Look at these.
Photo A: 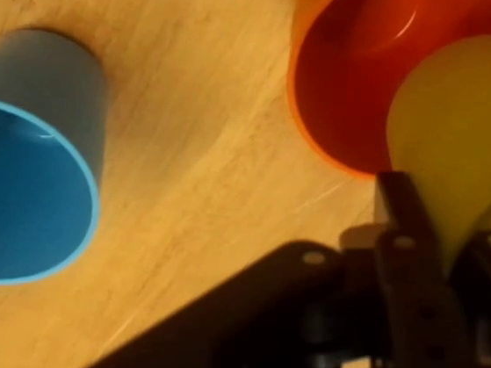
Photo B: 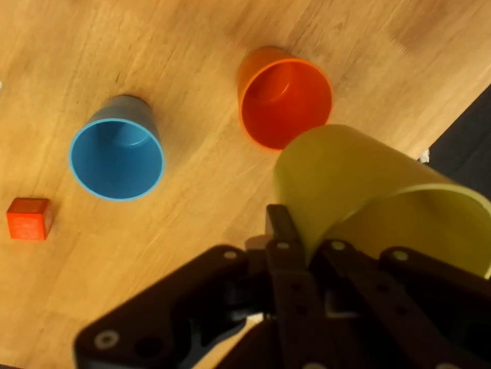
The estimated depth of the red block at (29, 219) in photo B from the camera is 15.1in.
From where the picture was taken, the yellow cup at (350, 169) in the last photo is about 6.0in away.
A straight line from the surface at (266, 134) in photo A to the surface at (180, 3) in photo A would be 2.9in long.
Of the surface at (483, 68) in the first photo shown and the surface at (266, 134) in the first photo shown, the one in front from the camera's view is the surface at (483, 68) in the first photo shown.
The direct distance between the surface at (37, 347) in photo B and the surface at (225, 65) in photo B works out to 19.4in.
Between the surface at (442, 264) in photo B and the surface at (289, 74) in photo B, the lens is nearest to the surface at (442, 264) in photo B.
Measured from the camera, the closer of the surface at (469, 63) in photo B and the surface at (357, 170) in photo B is the surface at (357, 170) in photo B.
